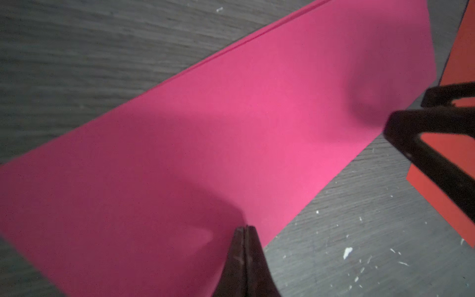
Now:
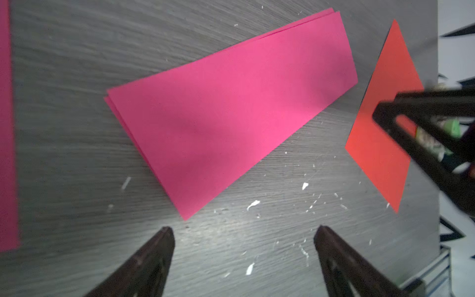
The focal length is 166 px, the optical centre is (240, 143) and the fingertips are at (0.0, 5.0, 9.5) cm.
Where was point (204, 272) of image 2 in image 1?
out of view
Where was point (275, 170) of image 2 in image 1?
[301, 244]
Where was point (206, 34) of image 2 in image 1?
[160, 38]
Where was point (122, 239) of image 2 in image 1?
out of view
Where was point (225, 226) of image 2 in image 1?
out of view
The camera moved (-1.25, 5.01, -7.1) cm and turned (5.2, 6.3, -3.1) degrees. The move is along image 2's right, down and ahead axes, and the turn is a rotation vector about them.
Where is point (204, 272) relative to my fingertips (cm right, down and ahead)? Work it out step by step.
Same point in image 1: out of view, so can't triangulate
Estimated depth ~ 14.5 cm
Right of the camera ~ -3.2 cm
Down from the camera ~ 10.6 cm
Offset = (right, down, depth) - fingertips = (-3.2, 10.6, 14.5) - (0.0, 5.0, 9.5) = (-3.2, 5.6, 5.0) cm
Between the fingers? no
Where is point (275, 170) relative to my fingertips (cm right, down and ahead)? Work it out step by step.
Same point in image 1: (301, 244)
Lens distortion: small
Without the rotation = (301, 244) rotated by (-5.2, -6.3, 3.1) degrees = (278, 265)
Disparity in y = 265 - 170 = 95 px
Pixels from centre = 265 - 143 = 122 px
Depth = (focal length * move down - pixels from centre * move ahead) / disparity = (166 * 5.01 - 122 * (-7.1)) / 95 = (831.66 - (-866.2)) / 95 = 1697.86 / 95 = 17.9 cm
Right of the camera = (x - centre x) * depth / focal length = (275 - 240) * 17.9 / 166 = 3.8 cm
Down from the camera = (y - centre y) * depth / focal length = (170 - 143) * 17.9 / 166 = 2.9 cm
Offset = (right, down, depth) - fingertips = (3.8, 2.9, 17.9) - (0.0, 5.0, 9.5) = (3.8, -2.1, 8.4) cm
Between the fingers? no
